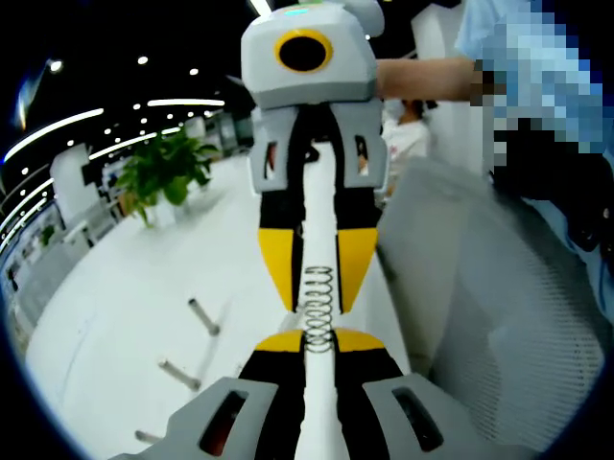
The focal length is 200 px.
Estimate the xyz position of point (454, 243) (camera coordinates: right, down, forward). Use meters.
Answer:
(0.157, 0.010, 0.187)

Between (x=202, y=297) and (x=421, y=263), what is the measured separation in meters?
0.310

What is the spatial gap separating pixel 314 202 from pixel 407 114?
2.322ft

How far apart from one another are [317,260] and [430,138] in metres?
0.832

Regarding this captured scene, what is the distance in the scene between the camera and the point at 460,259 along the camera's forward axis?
174 millimetres

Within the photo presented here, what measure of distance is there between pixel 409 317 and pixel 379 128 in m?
0.206

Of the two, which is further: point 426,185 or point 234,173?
point 234,173

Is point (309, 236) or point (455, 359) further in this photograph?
point (309, 236)

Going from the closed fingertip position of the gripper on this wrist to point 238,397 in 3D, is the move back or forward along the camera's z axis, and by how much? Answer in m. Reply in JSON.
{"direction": "back", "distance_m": 0.068}

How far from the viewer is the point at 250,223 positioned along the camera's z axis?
454 mm

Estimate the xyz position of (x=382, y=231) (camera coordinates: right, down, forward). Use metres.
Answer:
(0.114, -0.006, 0.322)

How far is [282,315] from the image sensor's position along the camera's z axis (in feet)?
0.756

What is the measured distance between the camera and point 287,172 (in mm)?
112

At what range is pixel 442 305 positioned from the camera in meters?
0.177

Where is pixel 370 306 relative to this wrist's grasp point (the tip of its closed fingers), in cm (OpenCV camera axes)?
(6.5, 2.6, 10.9)

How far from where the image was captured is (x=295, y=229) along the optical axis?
11.0 centimetres

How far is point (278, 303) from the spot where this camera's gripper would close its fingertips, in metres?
0.143

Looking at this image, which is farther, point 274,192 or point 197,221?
point 197,221

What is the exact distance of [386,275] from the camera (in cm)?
28.3

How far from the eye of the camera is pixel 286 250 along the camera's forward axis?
0.107 metres

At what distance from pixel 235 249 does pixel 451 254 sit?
350mm

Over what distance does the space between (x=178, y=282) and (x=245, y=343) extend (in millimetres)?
195

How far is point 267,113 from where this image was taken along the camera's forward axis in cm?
11.4

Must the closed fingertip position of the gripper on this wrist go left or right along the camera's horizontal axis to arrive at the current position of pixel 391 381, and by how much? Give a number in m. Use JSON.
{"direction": "right", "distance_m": 0.023}

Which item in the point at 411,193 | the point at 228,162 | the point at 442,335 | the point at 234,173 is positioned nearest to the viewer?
the point at 442,335

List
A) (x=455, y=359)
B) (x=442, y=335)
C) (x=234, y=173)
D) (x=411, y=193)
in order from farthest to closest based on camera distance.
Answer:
(x=234, y=173)
(x=411, y=193)
(x=442, y=335)
(x=455, y=359)

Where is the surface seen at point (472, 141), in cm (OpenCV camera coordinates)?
(134.1, -78.5, 118.2)
